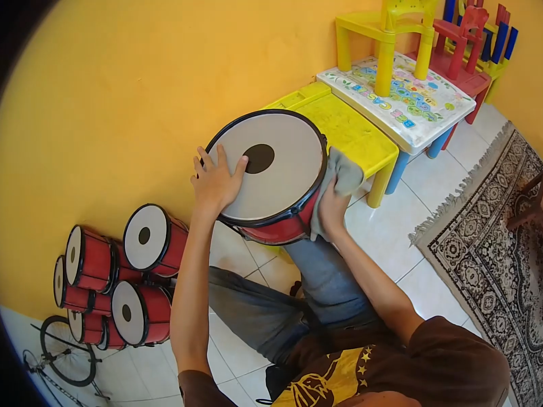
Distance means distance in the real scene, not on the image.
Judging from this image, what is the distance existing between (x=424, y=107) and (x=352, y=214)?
54.2 centimetres

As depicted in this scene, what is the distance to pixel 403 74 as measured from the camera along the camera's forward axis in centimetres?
61.2

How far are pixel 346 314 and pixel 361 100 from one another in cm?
63.6

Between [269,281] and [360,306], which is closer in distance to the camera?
[360,306]

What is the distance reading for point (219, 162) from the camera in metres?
0.41

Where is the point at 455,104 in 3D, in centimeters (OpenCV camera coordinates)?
(66.5, -38.9, 48.3)

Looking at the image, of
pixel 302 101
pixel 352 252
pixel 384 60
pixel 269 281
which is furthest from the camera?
pixel 269 281

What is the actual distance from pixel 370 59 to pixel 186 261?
3.345 feet

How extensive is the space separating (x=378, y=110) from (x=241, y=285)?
0.71 metres

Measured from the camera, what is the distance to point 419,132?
18.83 inches

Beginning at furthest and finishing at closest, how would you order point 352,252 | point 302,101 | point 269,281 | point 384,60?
point 269,281, point 302,101, point 384,60, point 352,252

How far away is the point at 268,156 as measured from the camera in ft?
1.30

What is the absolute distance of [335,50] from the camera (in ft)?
2.12

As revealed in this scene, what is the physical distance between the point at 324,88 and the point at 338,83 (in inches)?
2.34

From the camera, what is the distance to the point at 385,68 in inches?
19.29

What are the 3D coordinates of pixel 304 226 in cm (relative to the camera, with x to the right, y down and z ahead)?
(7.1, 4.9, 44.2)

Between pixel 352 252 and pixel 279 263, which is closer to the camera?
pixel 352 252

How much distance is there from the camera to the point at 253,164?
40.4cm

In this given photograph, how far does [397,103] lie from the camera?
21.71 inches

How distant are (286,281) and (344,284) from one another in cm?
45.1

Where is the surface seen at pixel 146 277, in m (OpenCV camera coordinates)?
(-0.589, 0.327, 0.791)

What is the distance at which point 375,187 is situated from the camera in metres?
0.73

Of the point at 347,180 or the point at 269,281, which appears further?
the point at 269,281
